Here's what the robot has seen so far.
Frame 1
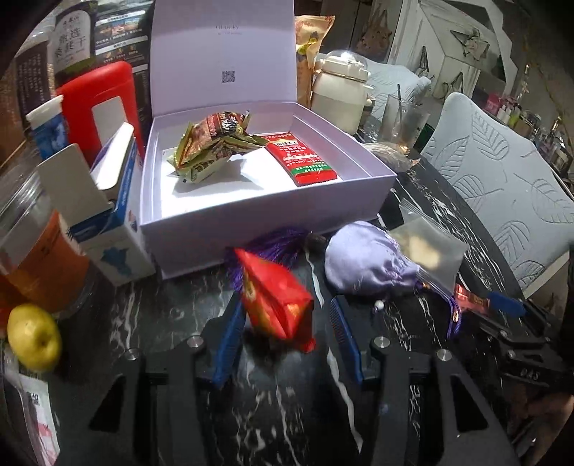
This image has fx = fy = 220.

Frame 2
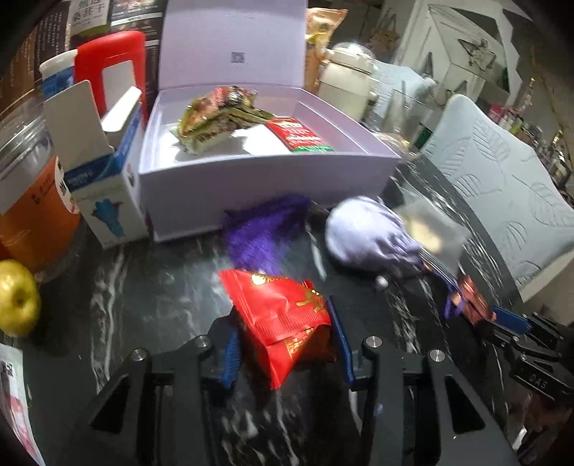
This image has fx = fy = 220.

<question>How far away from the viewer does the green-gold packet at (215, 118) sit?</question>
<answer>About 185 millimeters.</answer>
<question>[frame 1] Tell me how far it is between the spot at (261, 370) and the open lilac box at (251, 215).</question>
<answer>About 102 millimeters.</answer>
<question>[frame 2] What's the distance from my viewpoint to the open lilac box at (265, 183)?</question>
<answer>About 146 millimeters.</answer>
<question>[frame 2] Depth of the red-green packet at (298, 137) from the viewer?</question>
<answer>About 259 millimeters.</answer>
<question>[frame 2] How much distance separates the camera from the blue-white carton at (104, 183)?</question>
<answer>About 93 millimeters.</answer>
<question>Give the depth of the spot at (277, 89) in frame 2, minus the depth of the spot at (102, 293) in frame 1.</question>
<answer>150 millimeters.</answer>
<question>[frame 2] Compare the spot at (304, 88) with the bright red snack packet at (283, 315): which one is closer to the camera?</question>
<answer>The bright red snack packet at (283, 315).</answer>
